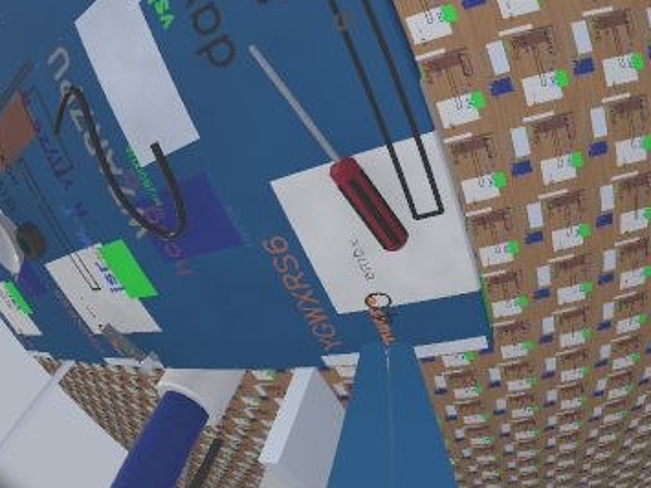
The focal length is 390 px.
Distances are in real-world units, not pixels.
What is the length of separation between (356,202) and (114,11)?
209mm

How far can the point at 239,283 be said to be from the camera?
1.000ft

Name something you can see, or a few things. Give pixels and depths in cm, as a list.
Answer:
- bolt [131,349]: 40.4 cm
- nut [35,241]: 35.8 cm
- bowl [0,241]: 40.1 cm
- screwdriver [351,178]: 20.7 cm

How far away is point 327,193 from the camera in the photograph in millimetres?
237

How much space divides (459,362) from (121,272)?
1.593m

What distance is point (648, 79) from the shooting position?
79.5cm

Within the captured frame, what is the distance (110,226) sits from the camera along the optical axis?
31.7 centimetres

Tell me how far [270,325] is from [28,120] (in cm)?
30.1

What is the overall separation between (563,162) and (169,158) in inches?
45.98

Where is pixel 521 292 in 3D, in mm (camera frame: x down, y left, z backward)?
(195, -742, -1336)

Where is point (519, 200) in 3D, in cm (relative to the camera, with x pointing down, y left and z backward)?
(-13.4, -63.2, -114.5)

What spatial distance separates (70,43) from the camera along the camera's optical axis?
0.734ft

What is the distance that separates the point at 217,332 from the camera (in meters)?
0.353

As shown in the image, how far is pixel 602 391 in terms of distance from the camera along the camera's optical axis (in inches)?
60.09

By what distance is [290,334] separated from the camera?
1.059ft
